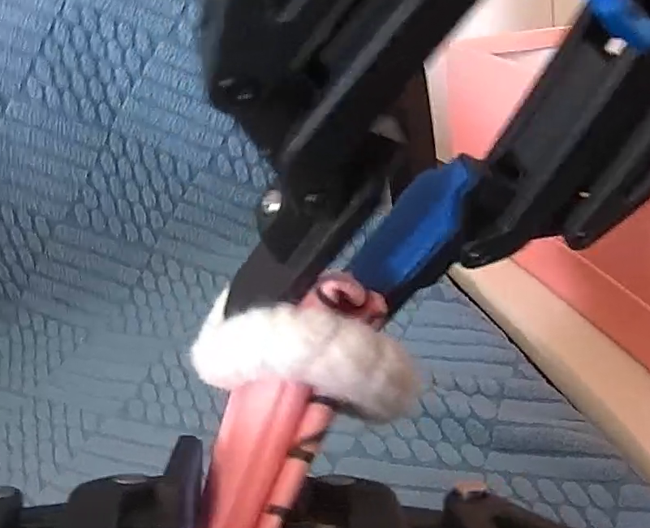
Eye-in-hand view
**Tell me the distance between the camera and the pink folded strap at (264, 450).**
Depth: 109 mm.

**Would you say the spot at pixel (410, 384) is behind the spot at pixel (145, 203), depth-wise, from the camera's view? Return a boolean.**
False

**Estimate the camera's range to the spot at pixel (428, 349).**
Close to 314 mm.

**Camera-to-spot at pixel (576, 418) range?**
268 mm from the camera.

